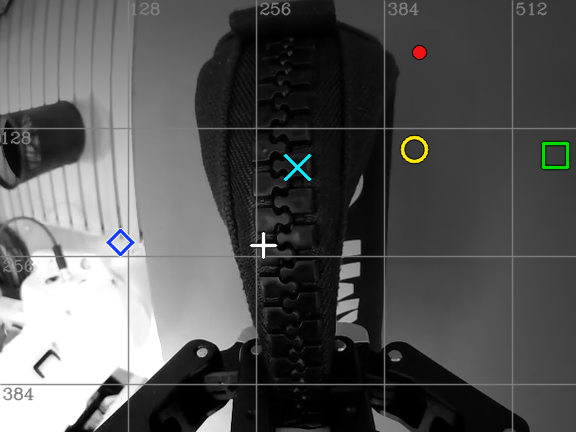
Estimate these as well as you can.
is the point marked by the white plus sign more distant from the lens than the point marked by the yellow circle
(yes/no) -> No
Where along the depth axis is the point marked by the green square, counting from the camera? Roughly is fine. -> That's 13 centimeters.
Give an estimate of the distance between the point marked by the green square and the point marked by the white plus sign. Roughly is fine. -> 16 centimeters or so.
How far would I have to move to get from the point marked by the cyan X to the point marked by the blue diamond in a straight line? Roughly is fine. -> roughly 38 centimeters
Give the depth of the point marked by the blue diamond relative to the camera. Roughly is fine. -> The depth is 39 centimeters.
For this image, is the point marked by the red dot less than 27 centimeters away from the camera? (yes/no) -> Yes
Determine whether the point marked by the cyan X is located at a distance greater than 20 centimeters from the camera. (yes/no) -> No
